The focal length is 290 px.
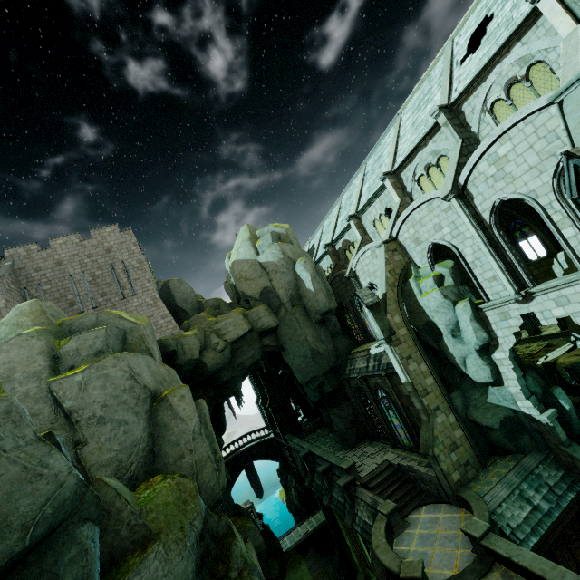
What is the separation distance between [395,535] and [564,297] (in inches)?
588

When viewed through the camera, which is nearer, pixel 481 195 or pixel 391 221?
pixel 481 195

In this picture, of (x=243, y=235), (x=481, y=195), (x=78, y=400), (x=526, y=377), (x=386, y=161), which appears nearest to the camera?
(x=78, y=400)

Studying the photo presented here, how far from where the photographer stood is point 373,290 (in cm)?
2506

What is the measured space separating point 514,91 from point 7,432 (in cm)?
3028

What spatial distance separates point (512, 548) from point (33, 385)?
20648 millimetres

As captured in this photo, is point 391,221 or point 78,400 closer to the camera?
point 78,400

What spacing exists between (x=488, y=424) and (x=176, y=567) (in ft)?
55.7

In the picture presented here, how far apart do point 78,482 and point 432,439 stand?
1683cm

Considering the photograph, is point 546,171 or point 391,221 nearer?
point 546,171

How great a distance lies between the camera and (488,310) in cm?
1620

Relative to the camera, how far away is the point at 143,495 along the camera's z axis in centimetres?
991

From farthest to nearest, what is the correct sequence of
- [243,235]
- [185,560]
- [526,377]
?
1. [243,235]
2. [526,377]
3. [185,560]

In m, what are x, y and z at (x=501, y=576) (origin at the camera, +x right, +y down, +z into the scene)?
(8.38, 11.36, 11.48)

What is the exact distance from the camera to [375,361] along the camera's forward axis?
22000 mm

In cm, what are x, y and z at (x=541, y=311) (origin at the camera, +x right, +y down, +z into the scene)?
(1204, 102, 1388)

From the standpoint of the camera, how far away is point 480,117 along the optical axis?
1658 cm

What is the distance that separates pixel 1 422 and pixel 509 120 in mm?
19795

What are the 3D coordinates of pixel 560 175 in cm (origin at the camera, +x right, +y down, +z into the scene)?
(1106, -469, 1185)

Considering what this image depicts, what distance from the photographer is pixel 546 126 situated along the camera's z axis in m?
11.7

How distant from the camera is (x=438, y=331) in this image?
18328mm

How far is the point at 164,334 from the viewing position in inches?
969

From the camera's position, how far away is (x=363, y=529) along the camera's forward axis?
18297mm
